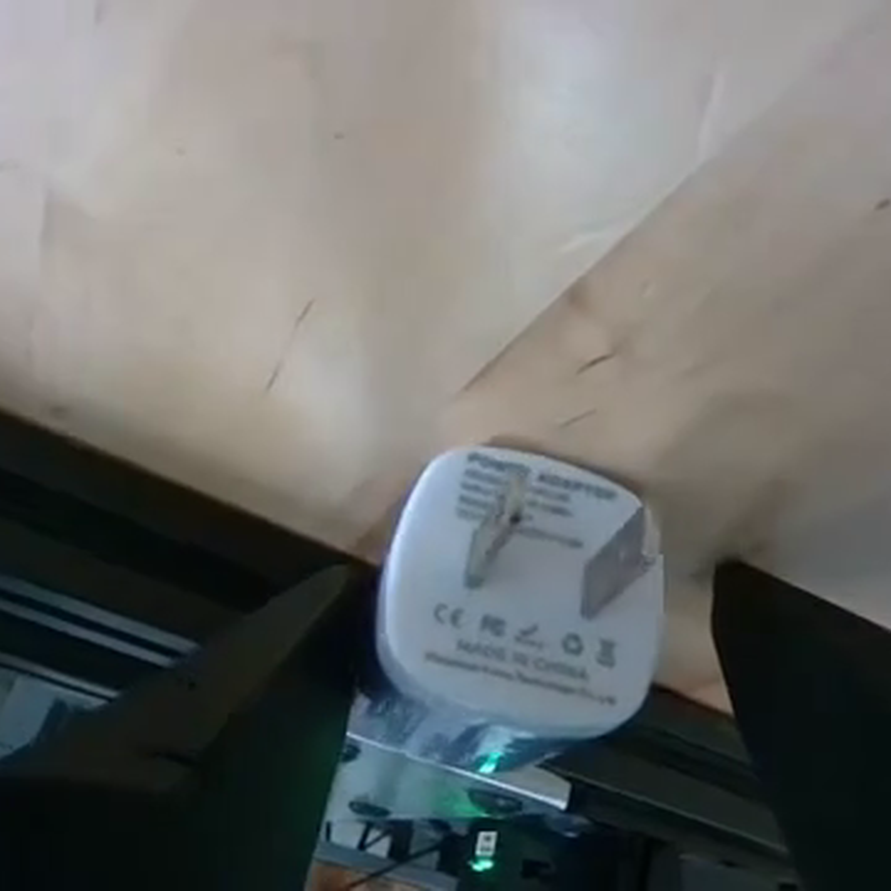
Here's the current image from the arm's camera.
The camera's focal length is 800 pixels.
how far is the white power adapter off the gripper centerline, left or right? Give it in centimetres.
0.5 to the left

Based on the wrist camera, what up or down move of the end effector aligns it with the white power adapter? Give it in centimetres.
1.4 up

